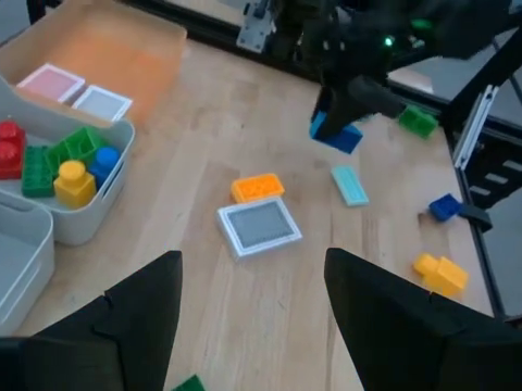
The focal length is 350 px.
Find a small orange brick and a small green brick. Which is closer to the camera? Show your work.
Small orange brick: at (256, 188), depth ≈ 46.3 cm
Small green brick: at (36, 178), depth ≈ 39.6 cm
Comparison: 39.6 < 46.3
Closer to the camera: small green brick
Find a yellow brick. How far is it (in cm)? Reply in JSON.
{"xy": [75, 183], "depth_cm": 36.9}
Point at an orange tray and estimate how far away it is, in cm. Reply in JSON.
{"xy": [109, 42], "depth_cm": 59.4}
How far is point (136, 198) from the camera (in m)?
0.435
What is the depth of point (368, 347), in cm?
8.0
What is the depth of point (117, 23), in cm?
58.9
